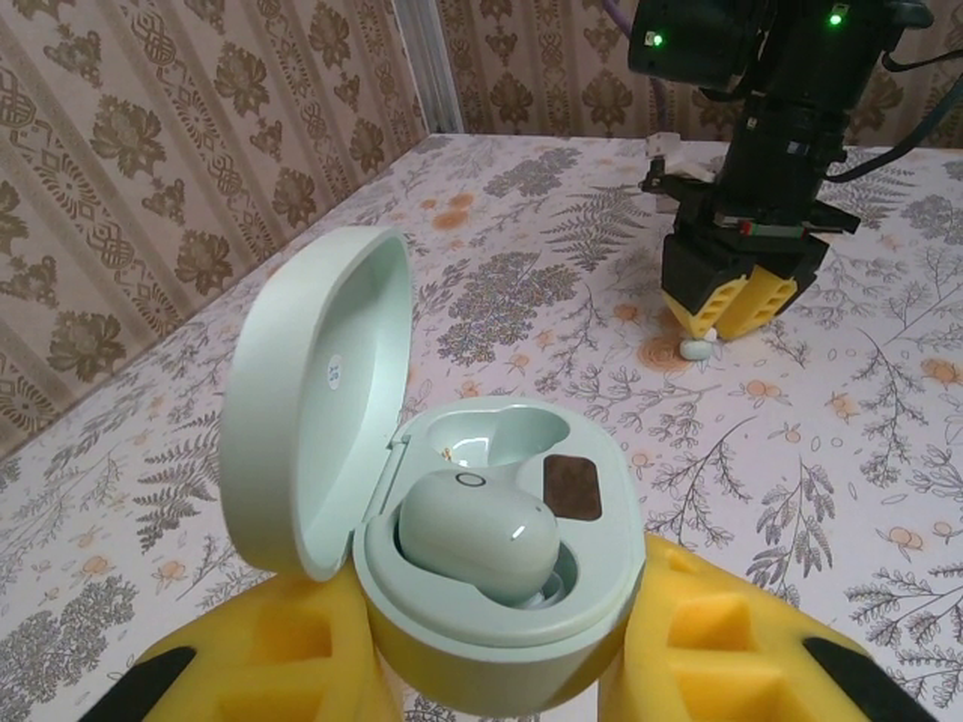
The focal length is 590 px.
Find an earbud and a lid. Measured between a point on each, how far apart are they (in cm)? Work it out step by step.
Earbud: at (479, 533), depth: about 7.5 cm
Lid: at (312, 503), depth: about 8.5 cm
Gap across the image: about 2.5 cm
Depth gap = 8.5 - 7.5 = 1.0 cm
Straight-line distance = sqrt(gap across the image^2 + depth gap^2) = sqrt(2.5^2 + 1.0^2) = 2.7 cm
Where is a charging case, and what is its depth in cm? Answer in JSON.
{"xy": [319, 462], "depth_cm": 9.1}
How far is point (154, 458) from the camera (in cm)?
43.9
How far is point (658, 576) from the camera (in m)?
0.075
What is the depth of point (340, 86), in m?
0.729
